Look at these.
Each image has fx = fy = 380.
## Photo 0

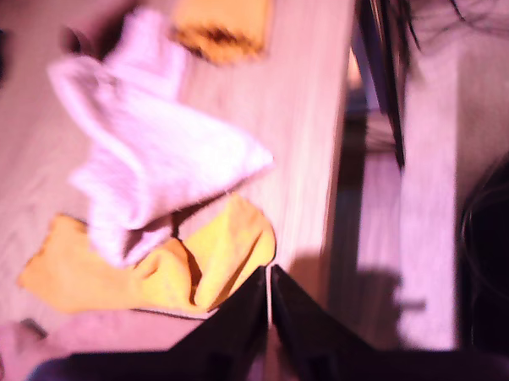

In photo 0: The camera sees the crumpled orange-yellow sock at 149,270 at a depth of 24 centimetres.
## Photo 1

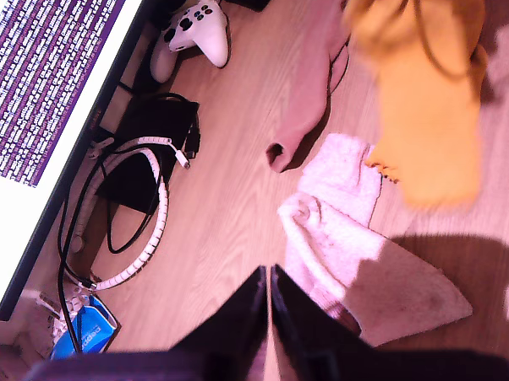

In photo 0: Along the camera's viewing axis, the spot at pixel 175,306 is 24 centimetres out.
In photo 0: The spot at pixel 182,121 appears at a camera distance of 27 centimetres.
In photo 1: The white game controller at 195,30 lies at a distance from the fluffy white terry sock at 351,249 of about 41 centimetres.
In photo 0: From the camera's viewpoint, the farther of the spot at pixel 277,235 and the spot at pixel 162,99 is the spot at pixel 162,99.
